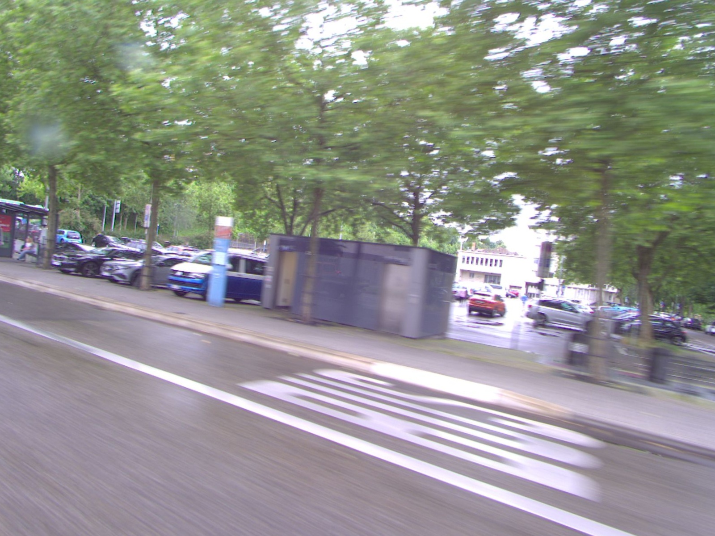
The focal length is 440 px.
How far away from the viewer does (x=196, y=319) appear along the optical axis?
1039cm

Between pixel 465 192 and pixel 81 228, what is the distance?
4739 centimetres

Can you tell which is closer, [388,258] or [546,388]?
[546,388]

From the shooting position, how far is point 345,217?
95.3 ft

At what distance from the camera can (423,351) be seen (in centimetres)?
1002

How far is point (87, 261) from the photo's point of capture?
63.4ft

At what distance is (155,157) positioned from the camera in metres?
15.3

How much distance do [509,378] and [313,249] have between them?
705 cm

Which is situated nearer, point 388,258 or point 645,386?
point 645,386

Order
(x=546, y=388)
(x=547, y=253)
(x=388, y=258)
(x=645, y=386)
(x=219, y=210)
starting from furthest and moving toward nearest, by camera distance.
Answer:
(x=219, y=210) > (x=547, y=253) > (x=388, y=258) > (x=645, y=386) > (x=546, y=388)

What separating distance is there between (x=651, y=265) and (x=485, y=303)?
948 cm

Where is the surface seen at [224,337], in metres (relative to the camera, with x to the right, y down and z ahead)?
(-2.85, 1.41, 9.39)

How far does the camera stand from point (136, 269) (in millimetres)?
18128

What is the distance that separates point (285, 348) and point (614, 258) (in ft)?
70.0

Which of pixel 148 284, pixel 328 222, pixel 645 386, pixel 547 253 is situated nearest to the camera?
pixel 645 386

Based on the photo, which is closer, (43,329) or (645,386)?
(43,329)

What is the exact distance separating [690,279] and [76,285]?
104 feet

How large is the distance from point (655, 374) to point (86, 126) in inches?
697

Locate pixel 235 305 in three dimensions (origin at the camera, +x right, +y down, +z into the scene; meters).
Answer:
(-4.60, 1.37, 16.64)

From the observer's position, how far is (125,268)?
59.1 feet

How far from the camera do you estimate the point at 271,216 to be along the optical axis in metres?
28.2

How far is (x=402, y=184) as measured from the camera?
950cm

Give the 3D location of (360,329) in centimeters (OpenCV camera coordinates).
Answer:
(9, 181, 1349)
